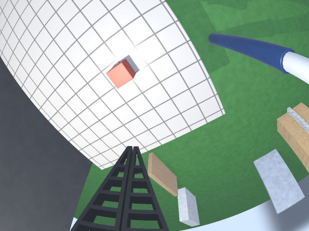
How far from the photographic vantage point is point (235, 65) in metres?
1.073

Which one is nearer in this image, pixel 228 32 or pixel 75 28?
pixel 75 28

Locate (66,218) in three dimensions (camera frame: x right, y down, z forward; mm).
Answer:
(-372, 435, 443)

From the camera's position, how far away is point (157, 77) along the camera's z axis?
399 mm

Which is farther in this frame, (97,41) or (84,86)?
(84,86)

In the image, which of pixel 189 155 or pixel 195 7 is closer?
pixel 195 7

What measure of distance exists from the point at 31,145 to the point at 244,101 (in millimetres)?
1609

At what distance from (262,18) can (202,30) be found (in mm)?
583

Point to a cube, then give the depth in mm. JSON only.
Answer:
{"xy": [121, 73], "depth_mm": 344}

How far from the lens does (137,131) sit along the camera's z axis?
50.0cm

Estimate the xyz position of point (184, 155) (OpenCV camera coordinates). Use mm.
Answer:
(342, 453, 1635)

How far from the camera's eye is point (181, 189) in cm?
202.3

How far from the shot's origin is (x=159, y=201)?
7.519 feet

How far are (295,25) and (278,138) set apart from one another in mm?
1443

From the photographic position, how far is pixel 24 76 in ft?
1.270

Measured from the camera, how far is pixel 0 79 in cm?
41.0

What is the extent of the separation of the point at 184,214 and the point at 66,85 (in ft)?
6.610

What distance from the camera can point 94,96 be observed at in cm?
43.2
